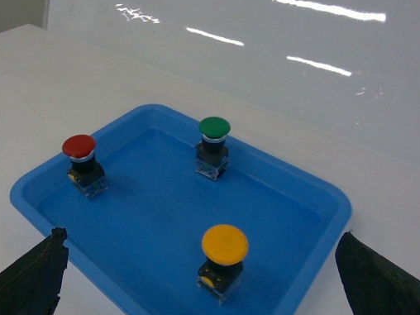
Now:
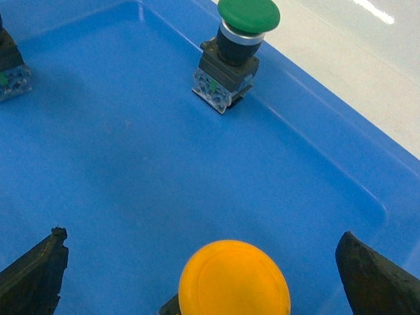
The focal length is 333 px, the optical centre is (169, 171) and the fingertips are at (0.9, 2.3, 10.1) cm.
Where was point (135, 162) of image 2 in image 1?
[172, 214]
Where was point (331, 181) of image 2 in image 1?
[286, 204]
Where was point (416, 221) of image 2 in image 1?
[331, 215]
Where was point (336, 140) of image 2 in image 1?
[283, 182]
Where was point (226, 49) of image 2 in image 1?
[208, 146]
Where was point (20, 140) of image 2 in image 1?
[108, 214]
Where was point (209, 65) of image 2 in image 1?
[202, 156]
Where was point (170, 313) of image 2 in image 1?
[203, 269]
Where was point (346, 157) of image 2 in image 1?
[291, 190]
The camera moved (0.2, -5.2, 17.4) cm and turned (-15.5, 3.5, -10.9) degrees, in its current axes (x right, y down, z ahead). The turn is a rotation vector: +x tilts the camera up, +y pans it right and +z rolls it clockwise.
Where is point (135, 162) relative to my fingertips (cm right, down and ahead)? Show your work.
In image 1: (172, 214)
Lens distortion: small
With the camera's turn undone = (172, 214) rotated by (15.5, -3.5, 10.9) degrees = (152, 122)
Disparity in y = 122 - 162 = -40 px
Pixels from centre = 122 - 171 = -49 px
Depth = (focal length · move down - pixels from centre · move ahead) / disparity = (333 · (-5.2) - (-49) · 17.4) / (-40) = (-1731.6 - (-852.6)) / (-40) = -879 / (-40) = 22.0 cm
Right of the camera = (x - centre x) · depth / focal length = (135 - 169) · 22.0 / 333 = -2.2 cm
Down from the camera = (y - centre y) · depth / focal length = (162 - 171) · 22.0 / 333 = -0.6 cm
From the fingertips = (right, down, depth) - fingertips = (-2.2, -0.6, 22.0) - (0.9, 2.3, 10.1) = (-3.1, -2.9, 11.9) cm
Would closing now pinch that exact spot? no
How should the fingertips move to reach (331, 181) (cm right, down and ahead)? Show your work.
In image 1: (286, 204)
Lens distortion: small
With the camera's turn undone = (286, 204) rotated by (15.5, -3.5, 10.9) degrees = (264, 133)
Disparity in x = 264 - 331 = -67 px
Pixels from centre = 264 - 169 = 95 px
Depth = (focal length · move right - pixels from centre · move ahead) / disparity = (333 · 0.2 - 95 · 17.4) / (-67) = (66.6 - 1653) / (-67) = -1586.4 / (-67) = 23.7 cm
Right of the camera = (x - centre x) · depth / focal length = (331 - 169) · 23.7 / 333 = 11.5 cm
Down from the camera = (y - centre y) · depth / focal length = (181 - 171) · 23.7 / 333 = 0.7 cm
From the fingertips = (right, down, depth) - fingertips = (11.5, 0.7, 23.7) - (0.9, 2.3, 10.1) = (10.6, -1.6, 13.6) cm
Would closing now pinch that exact spot? no
